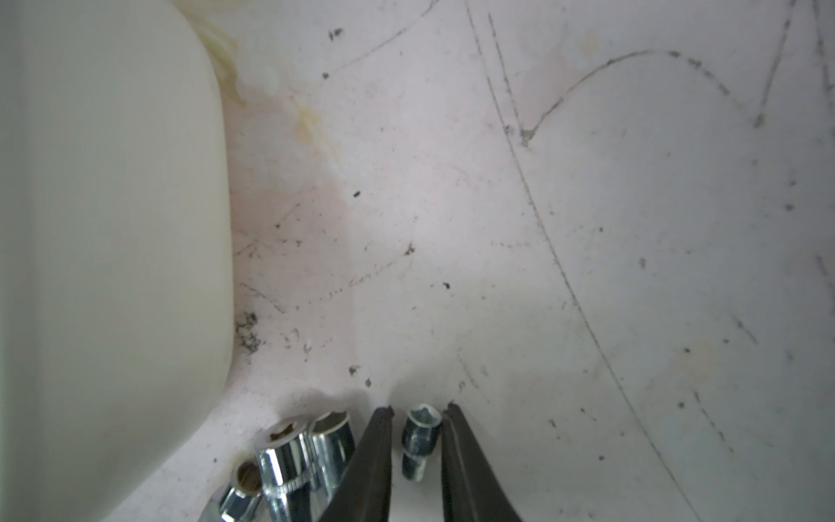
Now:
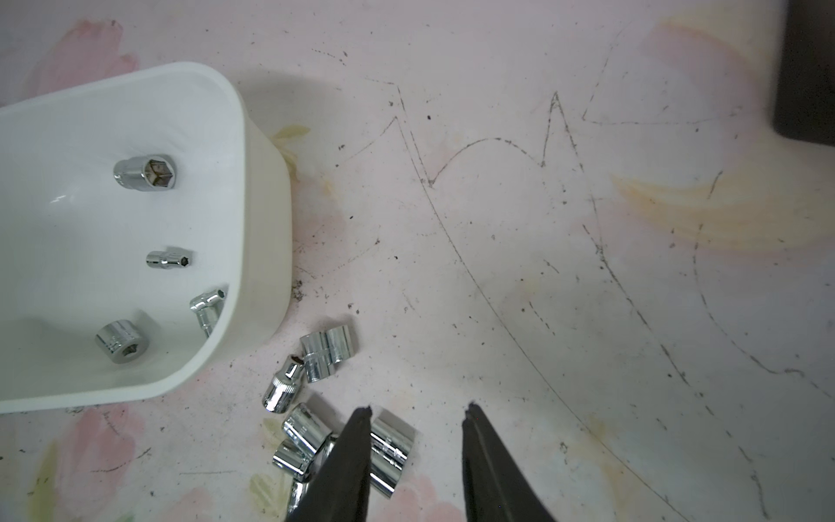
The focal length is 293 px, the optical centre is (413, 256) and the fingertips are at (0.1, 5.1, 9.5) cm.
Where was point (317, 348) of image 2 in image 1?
[287, 476]
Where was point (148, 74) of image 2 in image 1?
out of view
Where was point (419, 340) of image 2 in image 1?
[483, 443]
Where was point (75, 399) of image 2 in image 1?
out of view
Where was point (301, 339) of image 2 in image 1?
[258, 450]
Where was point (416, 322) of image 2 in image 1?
[480, 410]
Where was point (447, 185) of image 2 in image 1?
[559, 145]
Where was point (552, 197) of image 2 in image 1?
[767, 194]
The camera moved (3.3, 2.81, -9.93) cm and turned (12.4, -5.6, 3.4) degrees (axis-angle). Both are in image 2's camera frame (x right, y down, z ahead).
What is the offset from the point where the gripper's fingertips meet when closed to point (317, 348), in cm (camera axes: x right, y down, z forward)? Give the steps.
Same point in image 1: (287, 476)
Lens distortion: small
Without the rotation = (287, 476) rotated by (-12.4, 5.6, -3.4) degrees = (314, 592)
Parallax in y = 592 - 348 = 244 px
Pixels from centre = 592 - 256 = 336 px
Depth = (focal length · move down - pixels from centre · move ahead) / parallax = (293 · 2.81 - 336 · (-9.93)) / 244 = (823.33 - (-3336.48)) / 244 = 4159.81 / 244 = 17.0 cm
Right of the camera ≈ -5.6 cm
Down from the camera ≈ 5.0 cm
Offset = (right, down, depth) - fingertips = (-5.6, 5.0, 17.0) - (0.1, 5.1, 9.5) = (-5.7, -0.1, 7.5) cm
Is that point where the fingertips would close? no
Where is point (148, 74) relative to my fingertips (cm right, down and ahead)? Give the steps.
Same point in image 1: out of view, so can't triangulate
Estimated depth ≈ 16.6 cm
Right of the camera ≈ -15.1 cm
Down from the camera ≈ -9.6 cm
Offset = (right, down, depth) - fingertips = (-15.1, -9.6, 16.6) - (0.1, 5.1, 9.5) = (-15.2, -14.7, 7.1) cm
Is that point where the fingertips would close? no
